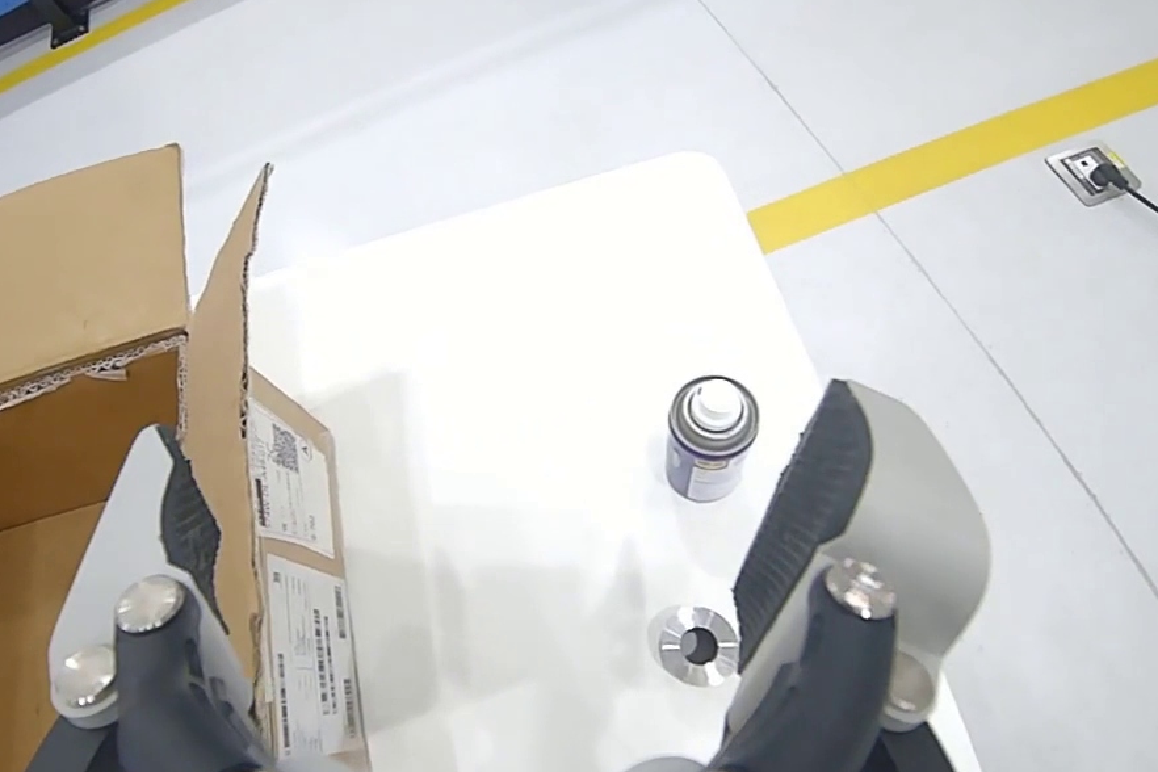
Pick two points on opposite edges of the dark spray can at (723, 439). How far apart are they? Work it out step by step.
Physical size ≈ 4.1 cm
Edge pixels: (669, 438), (754, 441)
Size in the image = √((754 − 669)² + (441 − 438)²) = 85 px
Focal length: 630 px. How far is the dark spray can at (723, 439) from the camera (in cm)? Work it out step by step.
Depth = focal length × physical size ÷ size in the image = 630 × 4.1 ÷ 85 = 30.4 cm
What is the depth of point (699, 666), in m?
0.325
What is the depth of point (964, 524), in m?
0.080
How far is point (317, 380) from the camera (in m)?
0.481
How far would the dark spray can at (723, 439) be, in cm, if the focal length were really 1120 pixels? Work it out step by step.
Depth = focal length × physical size ÷ size in the image = 1120 × 4.1 ÷ 85 = 54.0 cm
